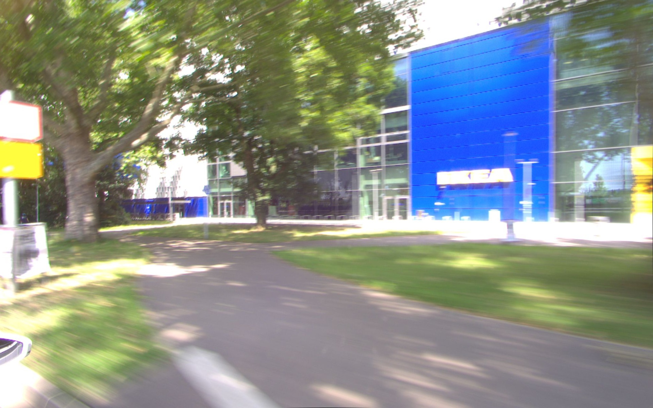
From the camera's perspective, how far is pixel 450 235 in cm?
1933

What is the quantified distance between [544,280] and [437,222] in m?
24.9

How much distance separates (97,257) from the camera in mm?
10727

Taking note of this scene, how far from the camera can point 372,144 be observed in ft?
108

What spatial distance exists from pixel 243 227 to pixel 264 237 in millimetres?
11355

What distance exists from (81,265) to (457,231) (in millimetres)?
18467

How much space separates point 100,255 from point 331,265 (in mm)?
8144

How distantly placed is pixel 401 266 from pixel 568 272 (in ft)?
10.5

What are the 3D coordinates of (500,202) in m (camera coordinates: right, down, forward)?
(14.10, -0.61, 27.10)

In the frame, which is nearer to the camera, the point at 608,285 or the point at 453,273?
the point at 608,285

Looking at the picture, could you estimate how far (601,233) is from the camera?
17.5 m

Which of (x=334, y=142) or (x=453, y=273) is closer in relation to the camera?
(x=453, y=273)

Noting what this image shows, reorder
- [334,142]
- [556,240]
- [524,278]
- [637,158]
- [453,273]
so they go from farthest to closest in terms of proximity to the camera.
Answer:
1. [637,158]
2. [556,240]
3. [334,142]
4. [453,273]
5. [524,278]

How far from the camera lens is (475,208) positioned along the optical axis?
28.1m

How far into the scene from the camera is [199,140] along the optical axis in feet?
82.9

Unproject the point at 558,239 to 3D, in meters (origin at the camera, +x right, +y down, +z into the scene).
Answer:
(11.64, 1.39, 16.75)

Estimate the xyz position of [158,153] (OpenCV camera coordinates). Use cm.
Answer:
(-1348, -436, 2671)

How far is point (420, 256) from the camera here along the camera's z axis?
990cm

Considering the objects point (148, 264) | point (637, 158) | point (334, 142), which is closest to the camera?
point (148, 264)

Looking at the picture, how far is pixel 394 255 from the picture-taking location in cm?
1052

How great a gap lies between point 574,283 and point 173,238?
2094 centimetres

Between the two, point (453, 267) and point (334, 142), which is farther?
point (334, 142)

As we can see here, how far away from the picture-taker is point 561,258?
838 centimetres
